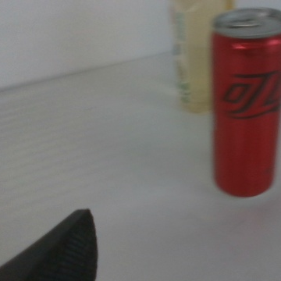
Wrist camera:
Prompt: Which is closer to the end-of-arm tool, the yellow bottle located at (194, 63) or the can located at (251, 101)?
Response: The can.

